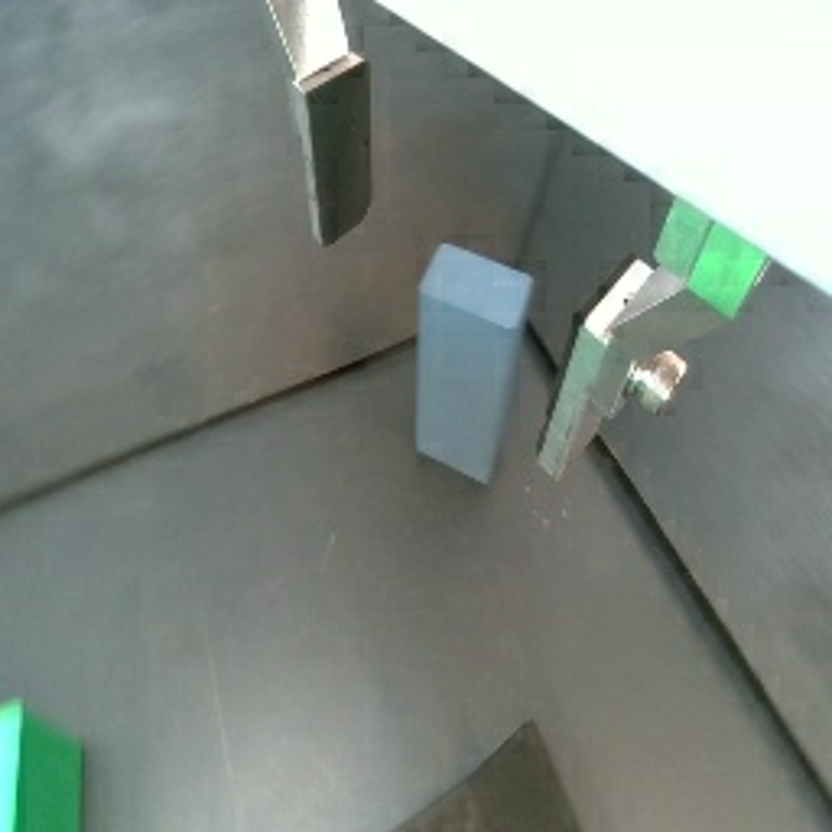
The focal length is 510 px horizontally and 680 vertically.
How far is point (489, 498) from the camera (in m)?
0.31
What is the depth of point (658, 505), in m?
0.29
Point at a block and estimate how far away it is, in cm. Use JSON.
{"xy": [472, 307], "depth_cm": 24.4}
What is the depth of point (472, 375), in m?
0.27
